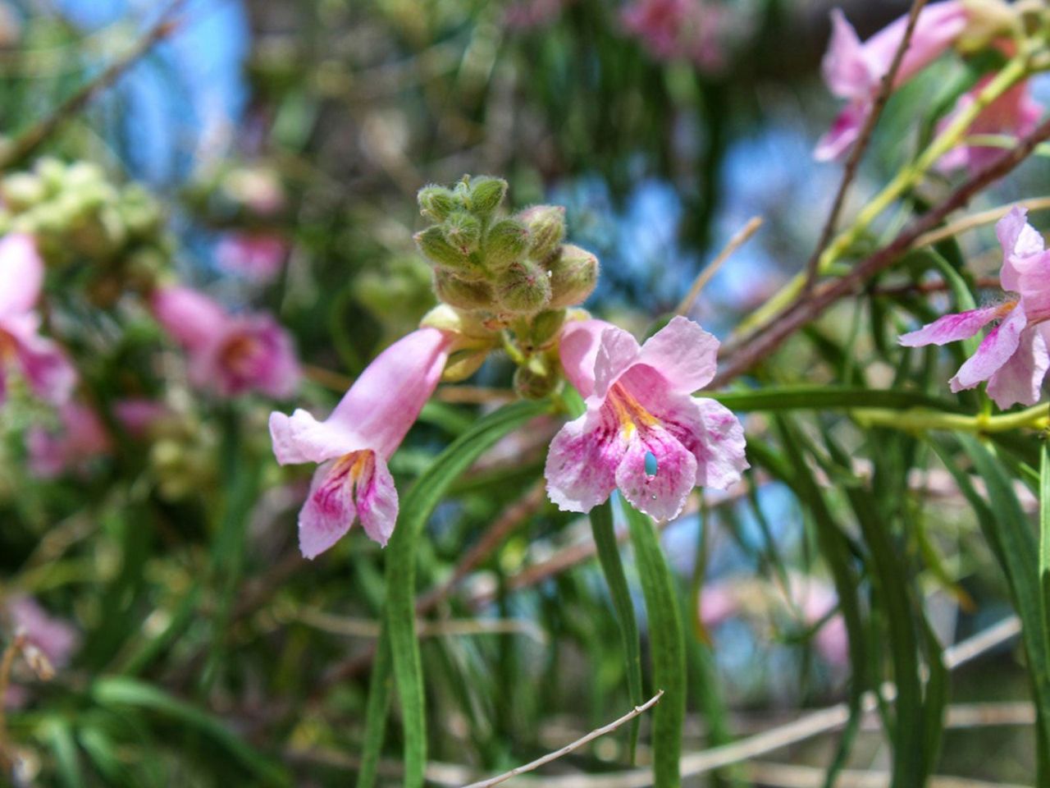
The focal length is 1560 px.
(1) What gripper opening do I need for the dry stick at pixel (719,263) in mm?
Solution: 2 mm
(2) I'd like to know which is nearer the camera: the flower bud at pixel (445,254) or the dry stick at pixel (719,263).
Solution: the flower bud
(3) Tell me the distance from the camera to the slender green leaf at pixel (619,607). (Unit: mm)
Solution: 245 mm
(4) Can you tell how far the green flower bud cluster at pixel (501,278) is from the camera in mm?
Solution: 257 mm
(5) How big is the flower bud at pixel (445,254) along its longest side in mm?
Solution: 13 mm
(6) How far is the slender green leaf at pixel (619,607) to the flower bud at pixel (445,254) in mm?
Solution: 64 mm
(7) To grasp the green flower bud cluster at pixel (501,278), what opening width is needed in mm?
Solution: 29 mm
